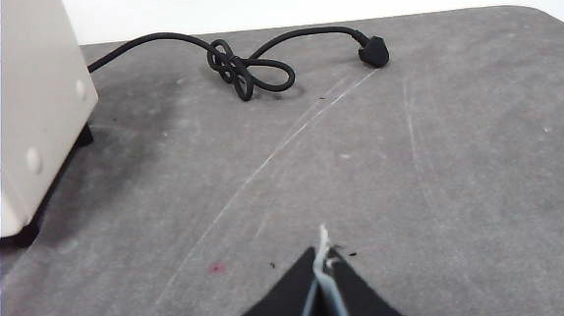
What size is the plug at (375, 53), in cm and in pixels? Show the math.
Real size ~ 3.4 cm
Edge pixels: (365, 43), (385, 63)
Apparent size = sqrt((385 - 365)**2 + (63 - 43)**2) = 28 px
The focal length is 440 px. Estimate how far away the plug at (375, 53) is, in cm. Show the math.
Depth = focal length * real size / apparent size = 440 * 3.4 / 28 = 53.4 cm
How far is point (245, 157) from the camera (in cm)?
38.7
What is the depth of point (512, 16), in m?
0.667
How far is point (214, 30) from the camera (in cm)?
69.7
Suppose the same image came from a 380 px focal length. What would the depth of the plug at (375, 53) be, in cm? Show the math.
Depth = focal length * real size / apparent size = 380 * 3.4 / 28 = 46.1 cm
